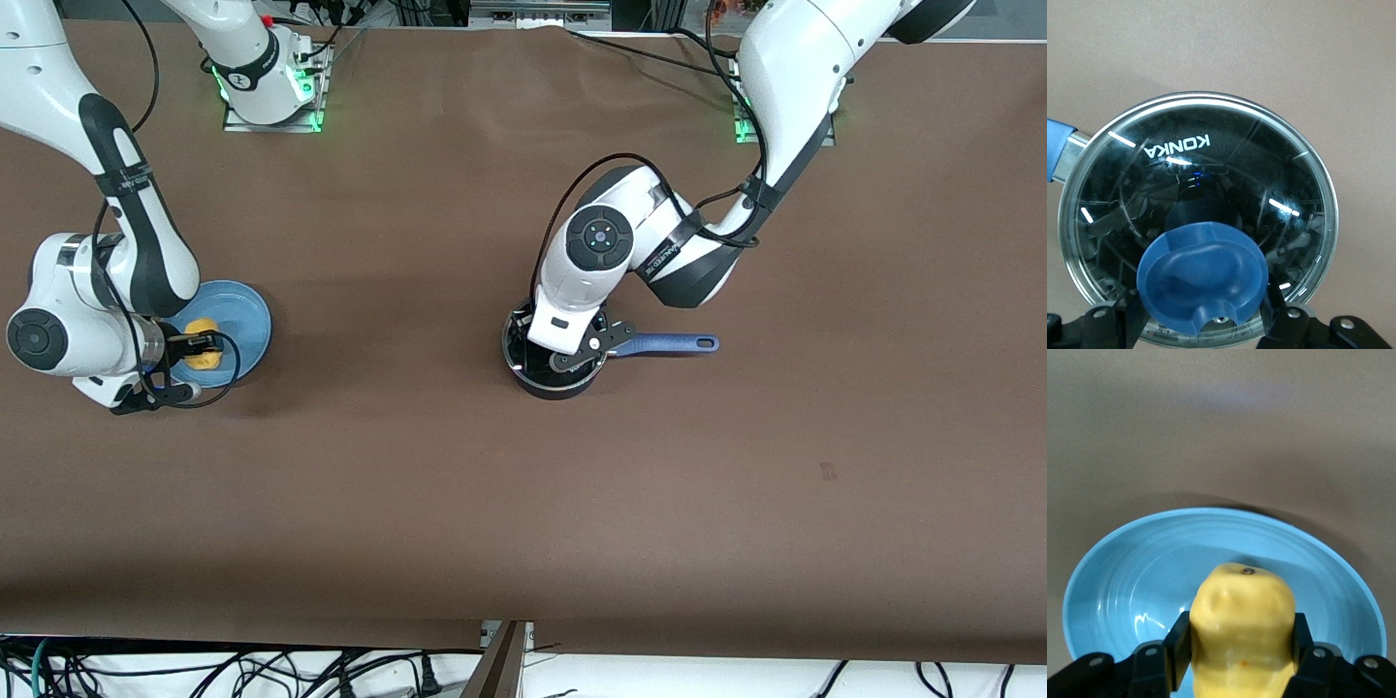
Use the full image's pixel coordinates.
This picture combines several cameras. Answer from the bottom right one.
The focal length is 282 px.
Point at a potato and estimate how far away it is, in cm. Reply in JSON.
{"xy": [1241, 629], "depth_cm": 13.3}
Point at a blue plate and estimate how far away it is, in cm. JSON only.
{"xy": [1124, 574], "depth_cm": 17.7}
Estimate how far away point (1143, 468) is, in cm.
15.5
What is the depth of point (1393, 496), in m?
0.153
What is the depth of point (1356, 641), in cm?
17.6
